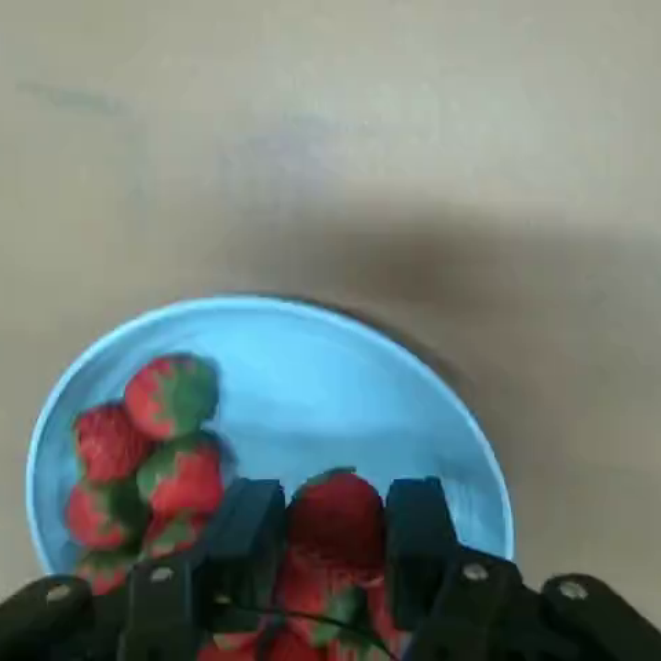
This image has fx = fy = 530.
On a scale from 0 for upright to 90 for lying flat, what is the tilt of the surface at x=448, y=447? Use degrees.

52°

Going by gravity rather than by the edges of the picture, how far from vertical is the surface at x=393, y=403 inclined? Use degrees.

72°

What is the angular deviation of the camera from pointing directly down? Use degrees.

18°

